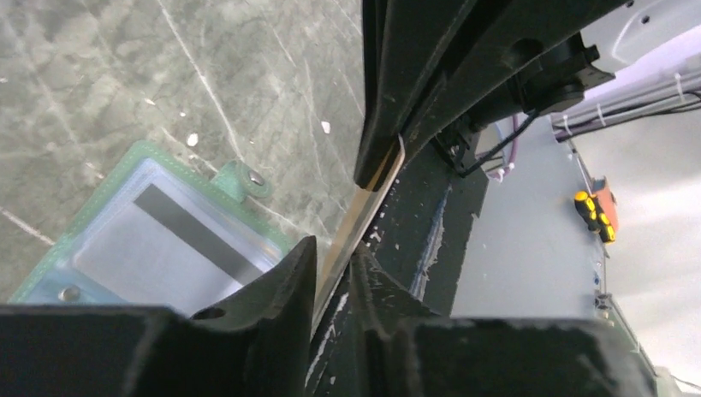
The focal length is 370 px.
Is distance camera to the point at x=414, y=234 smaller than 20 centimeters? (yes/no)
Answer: no
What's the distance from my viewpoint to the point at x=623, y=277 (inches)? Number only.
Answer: 43.8
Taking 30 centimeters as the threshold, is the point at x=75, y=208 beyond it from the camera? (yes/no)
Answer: no
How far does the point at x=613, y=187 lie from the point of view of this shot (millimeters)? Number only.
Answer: 946
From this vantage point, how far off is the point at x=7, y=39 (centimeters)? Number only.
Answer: 16.2
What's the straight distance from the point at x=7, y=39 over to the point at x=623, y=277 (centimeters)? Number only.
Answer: 140.0
